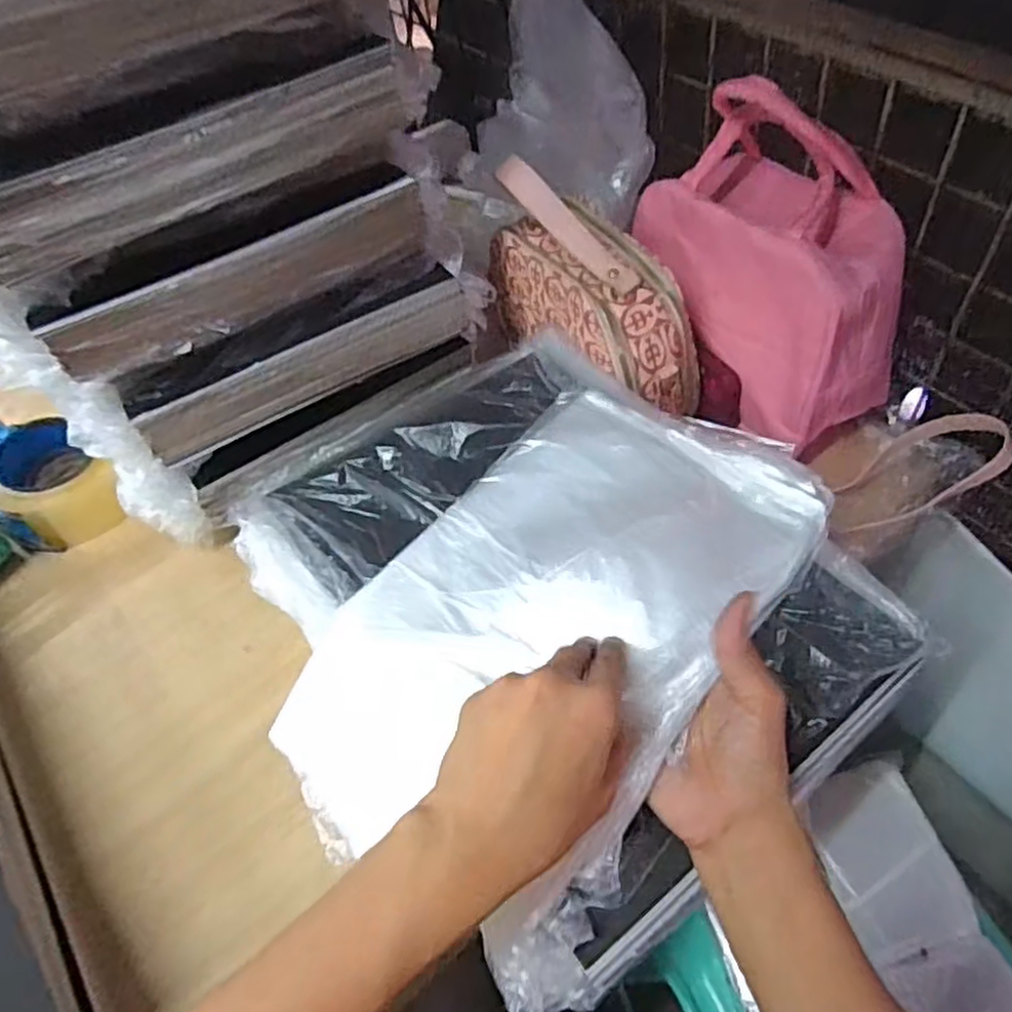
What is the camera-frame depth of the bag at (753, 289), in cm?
57.6
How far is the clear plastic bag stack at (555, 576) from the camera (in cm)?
43.3
